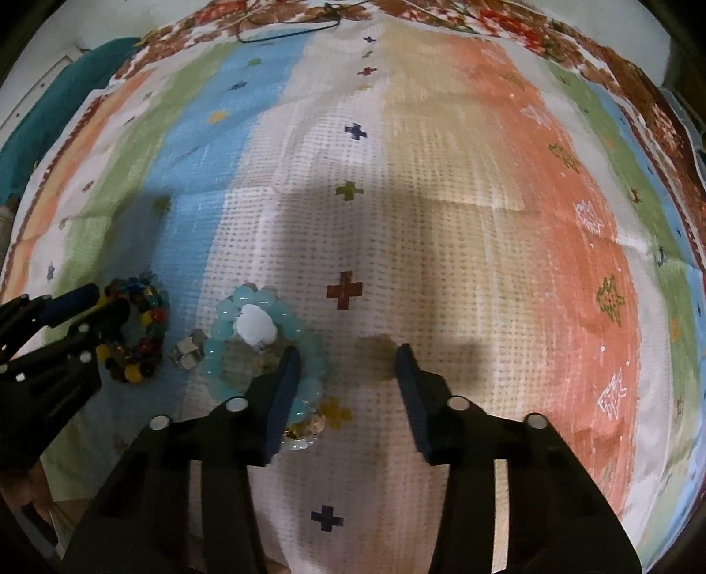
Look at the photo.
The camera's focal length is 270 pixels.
The spot at pixel [522, 185] is at a depth of 5.9 inches.
The spot at pixel [226, 189] is at a depth of 6.1 inches.
The spot at pixel [331, 68] is at a depth of 8.2 inches.
The spot at pixel [193, 329] is at a depth of 5.0 inches.
